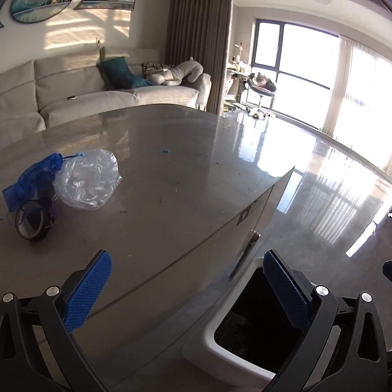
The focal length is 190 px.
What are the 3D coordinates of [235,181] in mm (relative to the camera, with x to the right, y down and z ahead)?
(66, -25, 307)

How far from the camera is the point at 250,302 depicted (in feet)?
1.260

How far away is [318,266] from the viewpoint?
2.074ft

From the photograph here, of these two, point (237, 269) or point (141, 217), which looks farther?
point (237, 269)

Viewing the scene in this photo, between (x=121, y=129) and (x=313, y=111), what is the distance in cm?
363.2

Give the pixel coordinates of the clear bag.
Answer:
(89,180)

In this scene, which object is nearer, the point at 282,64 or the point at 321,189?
the point at 321,189

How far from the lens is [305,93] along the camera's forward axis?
2.685 metres

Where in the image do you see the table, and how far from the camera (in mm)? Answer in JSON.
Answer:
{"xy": [172, 168], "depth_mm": 315}

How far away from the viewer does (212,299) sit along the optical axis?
1.723 feet

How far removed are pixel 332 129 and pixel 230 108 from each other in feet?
6.416

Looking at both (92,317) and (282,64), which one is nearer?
(92,317)

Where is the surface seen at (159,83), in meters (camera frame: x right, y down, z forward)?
(-0.341, -1.112, 1.561)

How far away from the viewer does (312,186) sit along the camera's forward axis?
47.05 inches

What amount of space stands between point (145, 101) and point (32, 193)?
4.736 feet

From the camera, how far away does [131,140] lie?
401 mm

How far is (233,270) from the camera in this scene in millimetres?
582

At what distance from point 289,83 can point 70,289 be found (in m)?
3.994

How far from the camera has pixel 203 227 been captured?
21.5 centimetres
